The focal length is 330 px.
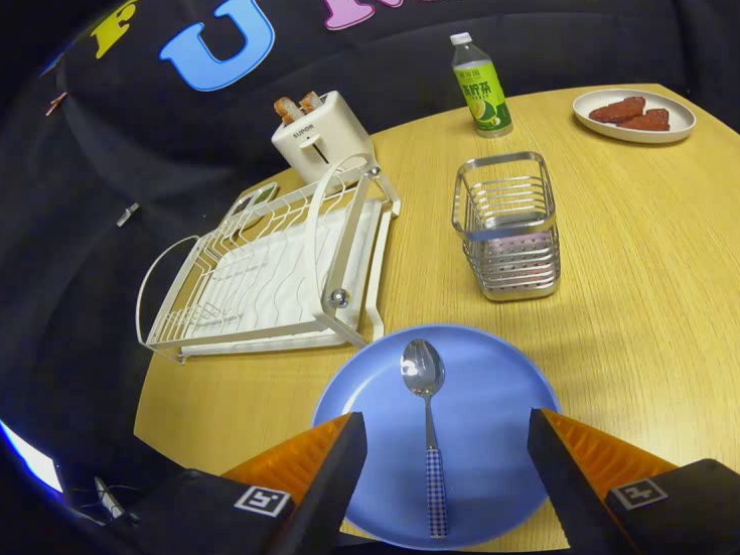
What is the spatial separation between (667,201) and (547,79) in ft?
1.845

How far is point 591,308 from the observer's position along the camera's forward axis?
0.720ft

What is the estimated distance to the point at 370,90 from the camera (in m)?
0.658

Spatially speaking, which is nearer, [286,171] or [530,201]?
[530,201]

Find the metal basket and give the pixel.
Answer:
(507, 227)

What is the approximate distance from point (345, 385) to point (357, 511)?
123 mm

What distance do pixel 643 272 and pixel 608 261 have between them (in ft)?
0.117

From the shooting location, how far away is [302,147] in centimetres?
46.2

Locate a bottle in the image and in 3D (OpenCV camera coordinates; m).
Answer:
(480, 85), at (0.139, -0.325, 0.383)

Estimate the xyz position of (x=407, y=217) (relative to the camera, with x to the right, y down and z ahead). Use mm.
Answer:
(46, -89, 418)

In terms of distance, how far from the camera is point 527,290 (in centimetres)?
24.5

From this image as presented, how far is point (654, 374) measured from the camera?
158 mm

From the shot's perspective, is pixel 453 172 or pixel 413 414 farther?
pixel 453 172

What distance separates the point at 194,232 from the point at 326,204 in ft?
2.377

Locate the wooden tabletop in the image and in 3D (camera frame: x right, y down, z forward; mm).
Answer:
[702,267], at (274, -14, 172)

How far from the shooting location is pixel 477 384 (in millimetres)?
222

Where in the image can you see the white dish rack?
(270,267)

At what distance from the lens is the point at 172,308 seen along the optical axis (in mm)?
653

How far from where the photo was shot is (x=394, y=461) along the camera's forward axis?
216 mm

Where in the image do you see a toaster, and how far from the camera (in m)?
(320, 135), 0.464 m

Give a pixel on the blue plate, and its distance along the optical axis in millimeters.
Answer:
(489, 418), 203 millimeters

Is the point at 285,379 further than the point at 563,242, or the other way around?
the point at 285,379

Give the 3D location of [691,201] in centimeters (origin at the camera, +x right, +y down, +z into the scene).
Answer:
(31.8, -9.8, 20.8)
